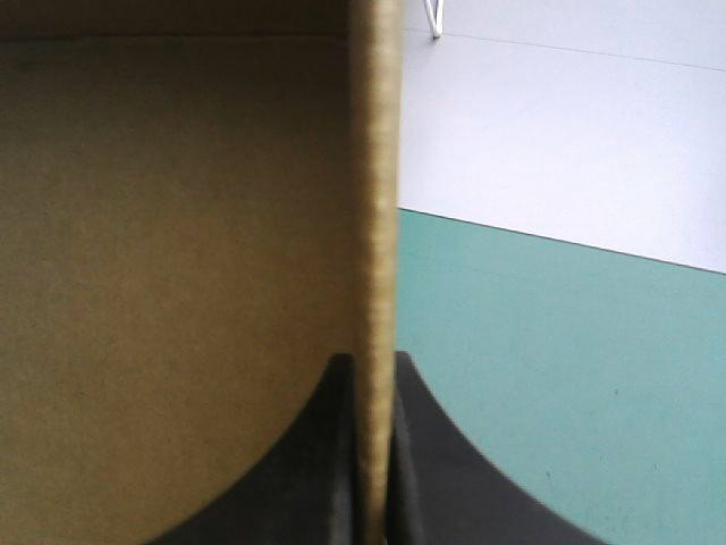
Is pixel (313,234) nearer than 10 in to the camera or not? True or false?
true
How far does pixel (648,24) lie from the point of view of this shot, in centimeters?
75.5 cm
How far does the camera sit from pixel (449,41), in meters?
0.738 m
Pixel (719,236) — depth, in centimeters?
53.1 cm
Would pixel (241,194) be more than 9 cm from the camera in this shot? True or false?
true
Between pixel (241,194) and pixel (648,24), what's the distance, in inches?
30.5 in
